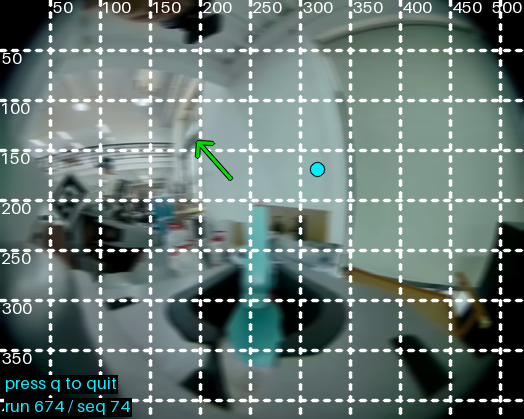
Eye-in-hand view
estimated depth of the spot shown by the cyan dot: 0.8 meters
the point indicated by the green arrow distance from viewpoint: 2.2 meters
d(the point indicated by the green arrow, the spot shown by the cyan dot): 2.4 meters
